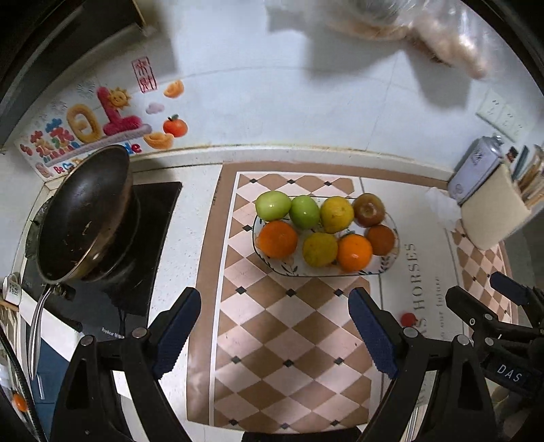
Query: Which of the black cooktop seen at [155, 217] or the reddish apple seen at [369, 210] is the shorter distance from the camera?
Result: The reddish apple
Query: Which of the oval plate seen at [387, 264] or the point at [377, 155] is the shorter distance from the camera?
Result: The oval plate seen at [387, 264]
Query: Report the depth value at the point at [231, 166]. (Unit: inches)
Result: 18.7 in
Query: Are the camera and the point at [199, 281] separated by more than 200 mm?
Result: Yes
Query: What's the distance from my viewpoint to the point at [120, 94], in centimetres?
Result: 28.2 cm
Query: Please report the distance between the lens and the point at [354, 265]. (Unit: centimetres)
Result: 31.5 cm
